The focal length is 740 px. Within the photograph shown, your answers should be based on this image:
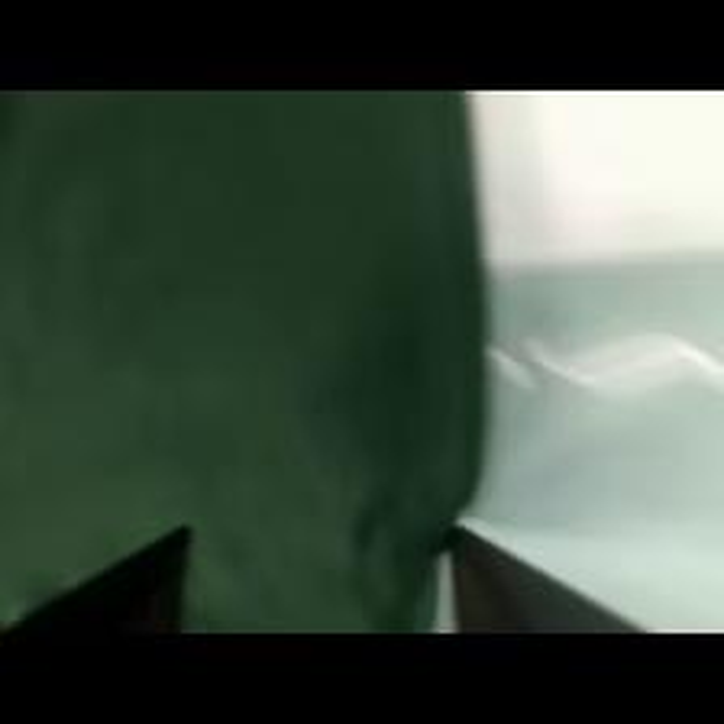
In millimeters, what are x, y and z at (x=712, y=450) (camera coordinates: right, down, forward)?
(78, 9, 145)

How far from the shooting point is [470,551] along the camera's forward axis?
0.586 ft

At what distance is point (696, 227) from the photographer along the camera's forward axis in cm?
13.0

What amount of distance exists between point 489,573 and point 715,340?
0.067 meters

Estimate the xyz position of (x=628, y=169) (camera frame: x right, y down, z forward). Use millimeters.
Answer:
(56, -41, 132)

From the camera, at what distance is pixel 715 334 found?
0.448 ft

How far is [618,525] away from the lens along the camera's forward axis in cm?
16.1

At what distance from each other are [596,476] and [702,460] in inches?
0.83

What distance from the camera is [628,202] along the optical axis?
0.134 metres

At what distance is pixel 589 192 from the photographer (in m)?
0.137

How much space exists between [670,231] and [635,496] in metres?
0.056

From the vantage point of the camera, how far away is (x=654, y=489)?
154 mm

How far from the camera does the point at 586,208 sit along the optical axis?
138 mm

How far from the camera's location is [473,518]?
0.615 ft

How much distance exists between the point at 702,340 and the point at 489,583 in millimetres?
67

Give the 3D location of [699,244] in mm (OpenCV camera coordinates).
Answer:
(68, -28, 131)

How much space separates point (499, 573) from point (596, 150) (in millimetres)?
89
